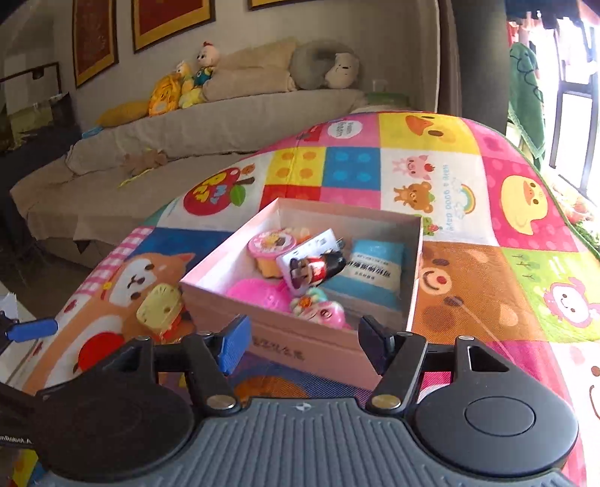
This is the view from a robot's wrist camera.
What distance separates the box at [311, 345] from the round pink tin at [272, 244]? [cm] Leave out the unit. 15.6
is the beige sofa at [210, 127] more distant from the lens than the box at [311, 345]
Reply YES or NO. YES.
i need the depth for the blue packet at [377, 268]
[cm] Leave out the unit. 27.6
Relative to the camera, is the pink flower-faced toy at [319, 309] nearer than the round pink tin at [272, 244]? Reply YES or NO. YES.
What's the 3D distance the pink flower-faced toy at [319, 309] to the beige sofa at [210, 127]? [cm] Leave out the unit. 128.7
